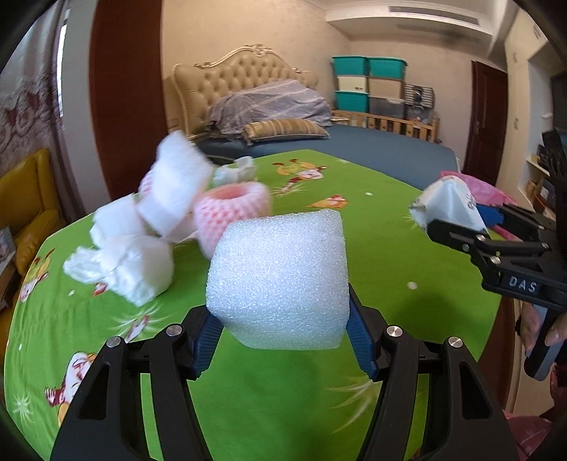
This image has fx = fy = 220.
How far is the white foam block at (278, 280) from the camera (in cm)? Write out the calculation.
Physical size ≈ 6.3 cm
Edges: (206, 284), (348, 278)
Apparent size = √((348 - 206)² + (284 - 278)²) = 142 px
Distance = focal length · physical size / apparent size = 220 · 6.3 / 142 = 9.8 cm
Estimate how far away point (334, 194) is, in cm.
35.6
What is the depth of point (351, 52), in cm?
305.6
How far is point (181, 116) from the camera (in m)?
1.611
